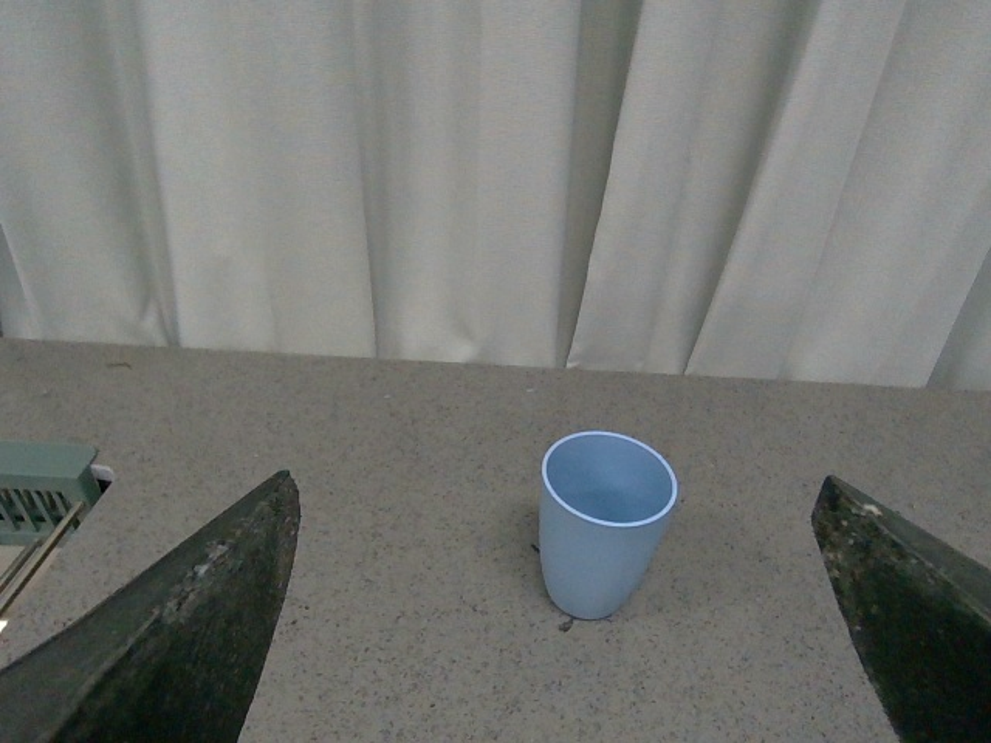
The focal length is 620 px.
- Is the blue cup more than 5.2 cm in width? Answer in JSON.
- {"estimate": true}
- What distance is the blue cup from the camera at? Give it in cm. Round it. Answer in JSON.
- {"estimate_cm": 32}
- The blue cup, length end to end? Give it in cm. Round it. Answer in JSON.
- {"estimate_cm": 12}
